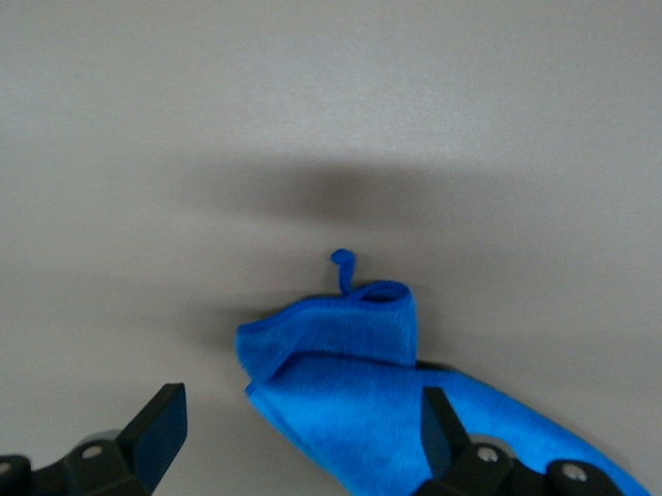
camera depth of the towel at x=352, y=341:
228 millimeters
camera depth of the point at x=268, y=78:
210 millimeters
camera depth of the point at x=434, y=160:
214 millimeters
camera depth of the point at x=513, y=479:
98 millimeters
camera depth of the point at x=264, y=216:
227 millimeters
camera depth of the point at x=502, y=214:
219 millimeters
